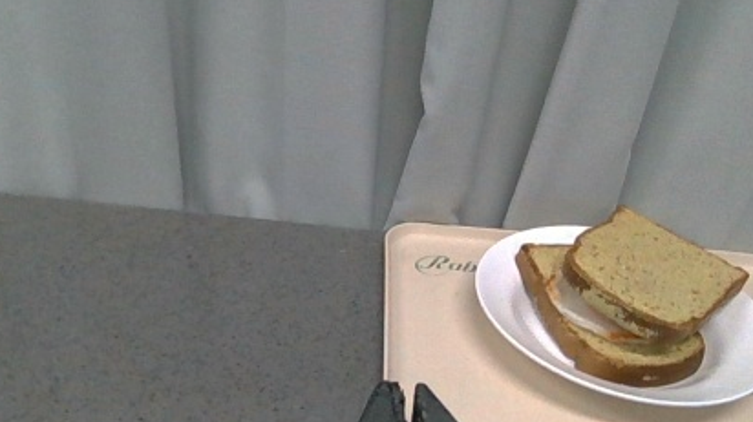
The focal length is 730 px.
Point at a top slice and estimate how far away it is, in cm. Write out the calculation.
Position in the image: (640, 273)
Edge pixels: (577, 240), (711, 314)
Apparent span = √((711 − 577)² + (314 − 240)²) = 153 px
True span ≈ 10.6 cm
Distance = focal length × true span ÷ apparent span = 730 × 10.6 ÷ 153 = 50.6 cm
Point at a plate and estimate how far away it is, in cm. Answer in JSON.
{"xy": [741, 355], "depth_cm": 53.4}
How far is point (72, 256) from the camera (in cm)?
62.6
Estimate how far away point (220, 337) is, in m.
0.548
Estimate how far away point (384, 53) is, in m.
0.606
